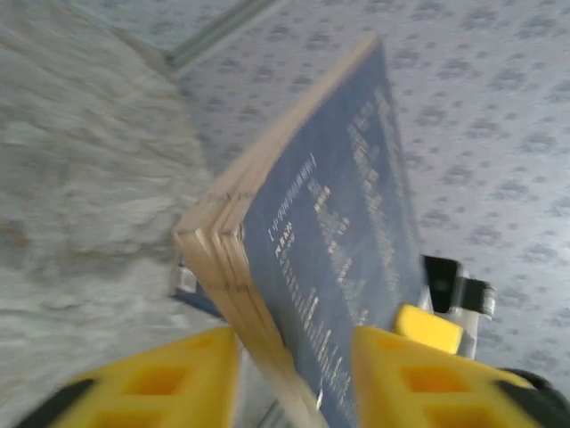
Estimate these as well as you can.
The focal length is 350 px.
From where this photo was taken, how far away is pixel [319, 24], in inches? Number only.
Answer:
26.9
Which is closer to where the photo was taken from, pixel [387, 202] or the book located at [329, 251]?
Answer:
book located at [329, 251]
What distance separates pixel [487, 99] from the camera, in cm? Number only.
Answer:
59.4
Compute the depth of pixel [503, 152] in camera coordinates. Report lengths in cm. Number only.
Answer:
59.3
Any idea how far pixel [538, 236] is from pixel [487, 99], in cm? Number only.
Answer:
24.9
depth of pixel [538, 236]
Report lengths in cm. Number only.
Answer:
58.6
